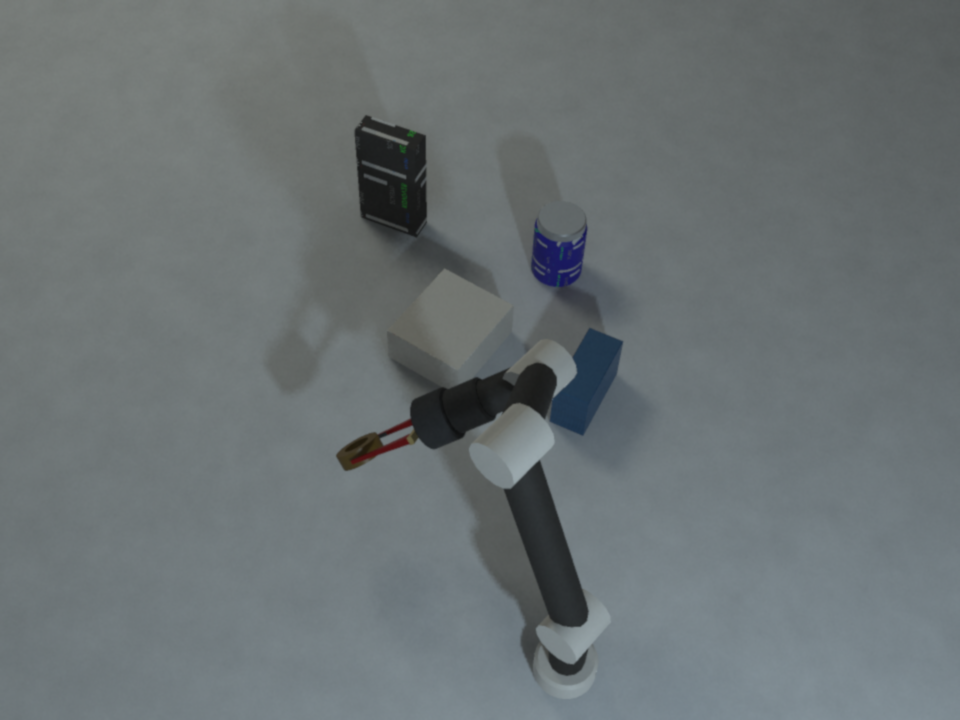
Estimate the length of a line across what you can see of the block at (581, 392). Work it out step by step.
Physical size: about 13.7 cm
Edges: (565, 427), (608, 335)
Size in the image = sqrt((608 - 565)^2 + (427 - 335)^2) = 102 px
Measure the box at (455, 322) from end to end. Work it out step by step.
Physical size: about 14.9 cm
Edges: (415, 371), (483, 290)
Size in the image = sqrt((483 - 415)^2 + (371 - 290)^2) = 106 px
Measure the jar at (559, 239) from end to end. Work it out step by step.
Physical size: about 12.6 cm
Edges: (555, 286), (563, 201)
Size in the image = sqrt((563 - 555)^2 + (286 - 201)^2) = 85 px
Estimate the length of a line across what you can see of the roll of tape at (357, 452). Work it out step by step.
Physical size: about 5.3 cm
Edges: (340, 462), (379, 440)
Size in the image = sqrt((379 - 340)^2 + (462 - 440)^2) = 45 px
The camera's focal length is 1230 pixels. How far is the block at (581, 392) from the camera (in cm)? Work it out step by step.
Depth = focal length * physical size / size in the image = 1230 * 13.7 / 102 = 165.2 cm
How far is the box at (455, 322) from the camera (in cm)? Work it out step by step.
Depth = focal length * physical size / size in the image = 1230 * 14.9 / 106 = 172.9 cm
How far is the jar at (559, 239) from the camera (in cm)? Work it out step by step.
Depth = focal length * physical size / size in the image = 1230 * 12.6 / 85 = 182.3 cm
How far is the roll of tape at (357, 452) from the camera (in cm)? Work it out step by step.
Depth = focal length * physical size / size in the image = 1230 * 5.3 / 45 = 144.9 cm
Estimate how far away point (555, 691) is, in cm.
141.9
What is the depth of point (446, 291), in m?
1.720
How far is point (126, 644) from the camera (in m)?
1.461
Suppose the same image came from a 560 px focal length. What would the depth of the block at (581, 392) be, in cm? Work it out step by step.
Depth = focal length * physical size / size in the image = 560 * 13.7 / 102 = 75.2 cm
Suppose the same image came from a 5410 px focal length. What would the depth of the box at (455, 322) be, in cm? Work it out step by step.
Depth = focal length * physical size / size in the image = 5410 * 14.9 / 106 = 760.5 cm
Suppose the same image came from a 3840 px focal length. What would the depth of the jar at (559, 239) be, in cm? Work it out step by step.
Depth = focal length * physical size / size in the image = 3840 * 12.6 / 85 = 569.2 cm
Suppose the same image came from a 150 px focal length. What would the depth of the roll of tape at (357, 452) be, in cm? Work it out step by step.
Depth = focal length * physical size / size in the image = 150 * 5.3 / 45 = 17.7 cm
